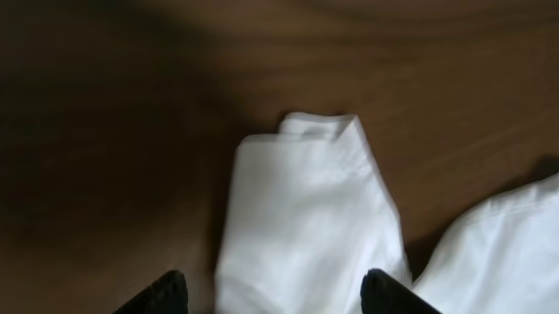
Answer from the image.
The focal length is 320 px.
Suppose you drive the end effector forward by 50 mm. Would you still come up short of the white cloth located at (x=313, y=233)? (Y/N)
Y
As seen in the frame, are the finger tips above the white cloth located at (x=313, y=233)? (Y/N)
N.
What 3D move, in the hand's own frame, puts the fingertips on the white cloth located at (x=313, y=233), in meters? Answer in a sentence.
Move 0.020 m to the right, 0.027 m down and 0.063 m forward.
